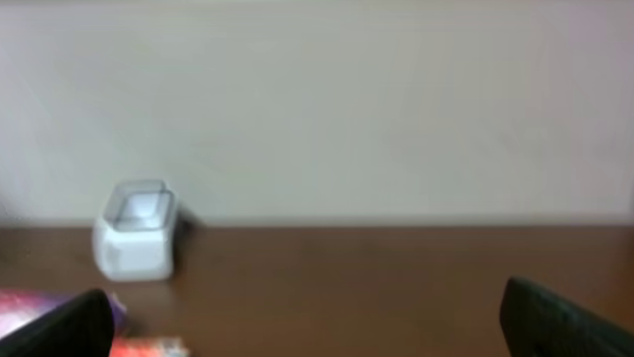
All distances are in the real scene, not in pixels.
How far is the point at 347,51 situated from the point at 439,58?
13.4 cm

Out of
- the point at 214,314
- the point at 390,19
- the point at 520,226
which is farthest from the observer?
the point at 520,226

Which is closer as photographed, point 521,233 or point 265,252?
point 265,252

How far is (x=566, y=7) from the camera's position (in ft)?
1.817

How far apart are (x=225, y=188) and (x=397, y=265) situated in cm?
29.4

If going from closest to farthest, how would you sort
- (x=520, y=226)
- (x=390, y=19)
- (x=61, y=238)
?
(x=390, y=19), (x=61, y=238), (x=520, y=226)

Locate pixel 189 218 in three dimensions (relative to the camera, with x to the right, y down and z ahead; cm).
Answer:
(-21.4, 6.7, 63.9)

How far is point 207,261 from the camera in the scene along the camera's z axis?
1.753 feet

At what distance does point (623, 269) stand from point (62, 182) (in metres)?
0.834

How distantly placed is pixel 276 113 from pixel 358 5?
19.3 centimetres

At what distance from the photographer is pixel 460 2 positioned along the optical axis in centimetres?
54.6

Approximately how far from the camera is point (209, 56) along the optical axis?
0.556 metres

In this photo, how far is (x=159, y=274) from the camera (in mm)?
484

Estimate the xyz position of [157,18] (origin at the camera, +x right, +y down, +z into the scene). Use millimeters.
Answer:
(-227, -228, 537)

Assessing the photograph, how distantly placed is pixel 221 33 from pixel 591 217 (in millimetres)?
664

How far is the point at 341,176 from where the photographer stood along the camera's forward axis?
2.047 ft

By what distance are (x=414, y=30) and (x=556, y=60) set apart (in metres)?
0.215

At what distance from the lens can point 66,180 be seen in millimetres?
610

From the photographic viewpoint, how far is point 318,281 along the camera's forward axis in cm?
49.2

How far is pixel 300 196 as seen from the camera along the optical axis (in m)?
0.633

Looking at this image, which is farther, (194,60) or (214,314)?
(194,60)

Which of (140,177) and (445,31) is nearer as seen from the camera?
(445,31)

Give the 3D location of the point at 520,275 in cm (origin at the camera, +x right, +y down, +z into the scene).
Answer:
(26.1, 12.5, 50.7)
